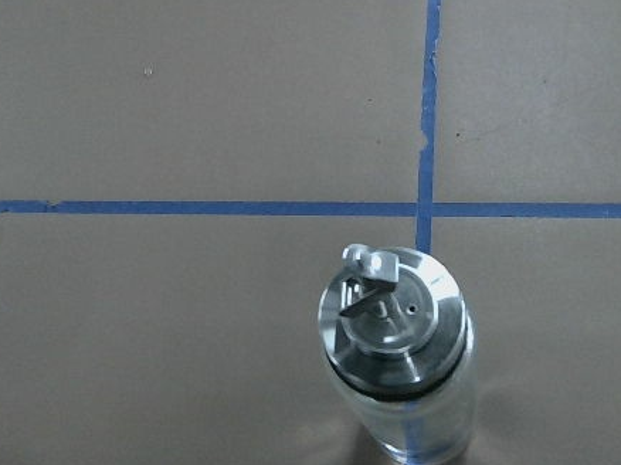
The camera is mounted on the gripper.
**The spot at (70,71) is it farther from camera than the spot at (455,152)? Reply YES or NO.**
YES

**Estimate depth: the spot at (51,325). Tell me briefly.**
Roughly 17.2 inches.

**Estimate depth: the spot at (14,219). Tell me briefly.**
About 18.9 inches from the camera.

